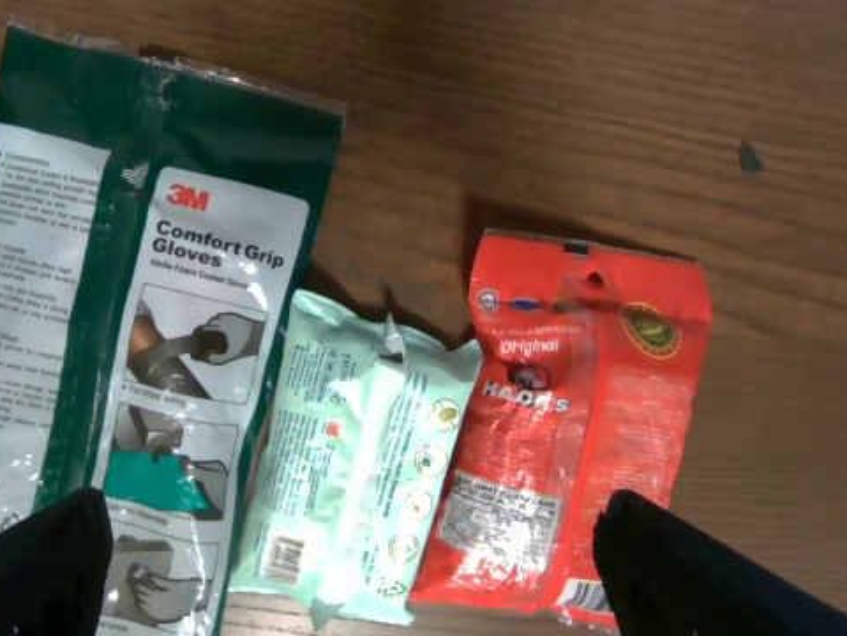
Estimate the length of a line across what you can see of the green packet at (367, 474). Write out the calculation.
True size ≈ 7.3 cm
Opposite edges: (265, 447), (441, 494)
Size in pixels = √((441 − 265)² + (494 − 447)²) = 182 px
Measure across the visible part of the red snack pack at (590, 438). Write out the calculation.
True size ≈ 8.8 cm
Opposite edges: (468, 415), (680, 455)
Size in pixels = √((680 − 468)² + (455 − 415)²) = 216 px
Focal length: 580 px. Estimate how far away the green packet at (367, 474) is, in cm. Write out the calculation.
Depth = focal length × true size ÷ size in pixels = 580 × 7.3 ÷ 182 = 23.3 cm
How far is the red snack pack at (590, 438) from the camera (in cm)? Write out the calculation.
Depth = focal length × true size ÷ size in pixels = 580 × 8.8 ÷ 216 = 23.6 cm
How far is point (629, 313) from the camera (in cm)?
23.5
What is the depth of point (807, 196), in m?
0.268
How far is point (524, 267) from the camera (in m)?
0.232
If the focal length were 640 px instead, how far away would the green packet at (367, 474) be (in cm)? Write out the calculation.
Depth = focal length × true size ÷ size in pixels = 640 × 7.3 ÷ 182 = 25.7 cm
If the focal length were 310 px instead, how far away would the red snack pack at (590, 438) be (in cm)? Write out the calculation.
Depth = focal length × true size ÷ size in pixels = 310 × 8.8 ÷ 216 = 12.6 cm
